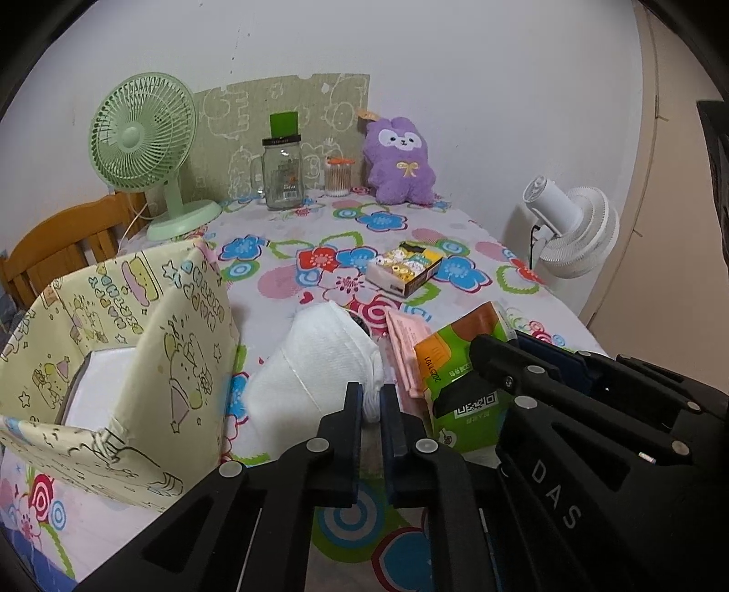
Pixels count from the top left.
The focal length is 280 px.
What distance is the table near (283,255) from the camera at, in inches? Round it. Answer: Somewhere near 13 in.
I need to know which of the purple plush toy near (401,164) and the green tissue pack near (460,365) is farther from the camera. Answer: I'd go with the purple plush toy.
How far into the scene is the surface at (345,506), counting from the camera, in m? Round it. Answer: Its depth is about 0.07 m.
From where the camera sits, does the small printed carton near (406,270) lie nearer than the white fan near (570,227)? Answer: yes
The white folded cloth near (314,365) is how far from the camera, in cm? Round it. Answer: Estimated at 13 cm.
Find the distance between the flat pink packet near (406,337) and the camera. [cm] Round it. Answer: Depth: 21 cm.
